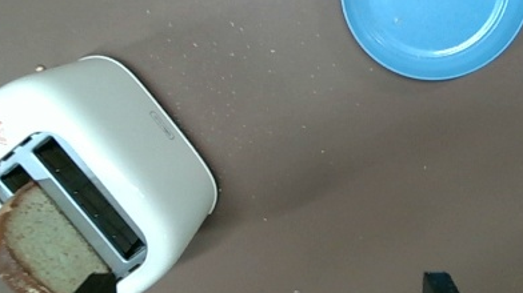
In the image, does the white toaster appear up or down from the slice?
Up.
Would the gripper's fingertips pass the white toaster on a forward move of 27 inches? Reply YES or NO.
YES.
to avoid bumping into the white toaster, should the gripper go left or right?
Right.
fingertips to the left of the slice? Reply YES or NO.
NO.
